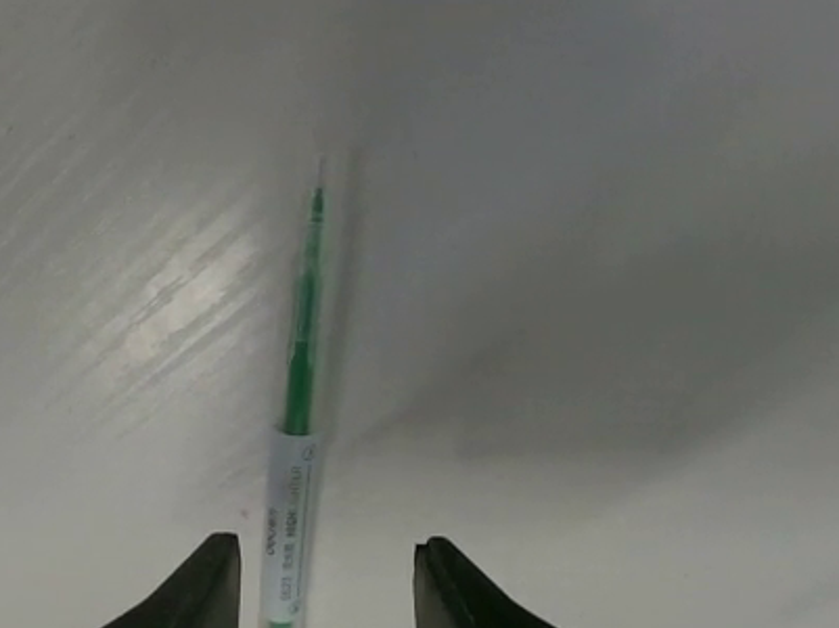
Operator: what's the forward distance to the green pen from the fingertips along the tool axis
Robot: about 1.0 inches
